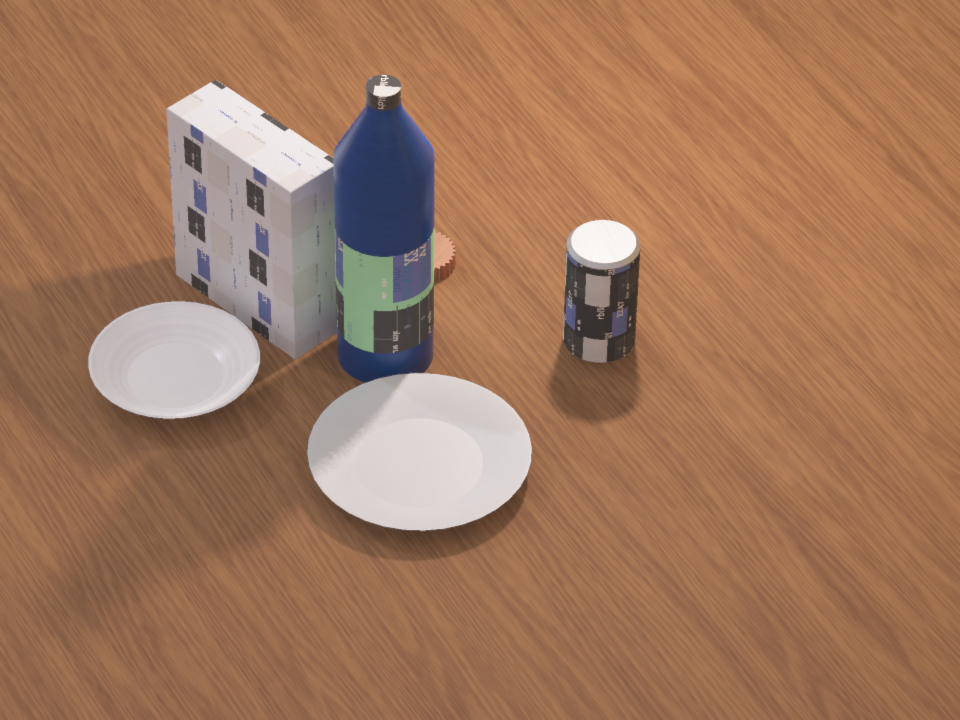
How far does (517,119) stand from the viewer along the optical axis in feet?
11.715

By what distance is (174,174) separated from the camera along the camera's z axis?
330.8 centimetres

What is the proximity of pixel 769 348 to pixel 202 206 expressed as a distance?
0.532 metres

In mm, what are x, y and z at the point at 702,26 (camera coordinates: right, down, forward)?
(224, -336, 3683)

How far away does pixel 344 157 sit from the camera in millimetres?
3145

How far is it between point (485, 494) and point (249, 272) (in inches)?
12.34

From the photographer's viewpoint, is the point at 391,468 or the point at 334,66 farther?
the point at 334,66

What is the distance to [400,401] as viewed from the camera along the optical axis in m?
3.262

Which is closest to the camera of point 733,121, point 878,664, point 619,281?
point 878,664

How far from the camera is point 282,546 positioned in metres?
3.144

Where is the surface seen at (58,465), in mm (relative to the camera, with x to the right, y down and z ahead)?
(-371, 93, 3212)

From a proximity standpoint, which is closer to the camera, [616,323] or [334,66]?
[616,323]

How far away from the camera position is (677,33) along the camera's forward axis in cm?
367.4

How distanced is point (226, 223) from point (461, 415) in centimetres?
27.4

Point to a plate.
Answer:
[174,359]

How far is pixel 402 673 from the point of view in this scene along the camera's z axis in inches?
119.62

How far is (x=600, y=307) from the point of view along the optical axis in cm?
326.5

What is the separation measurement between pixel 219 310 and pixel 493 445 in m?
0.295
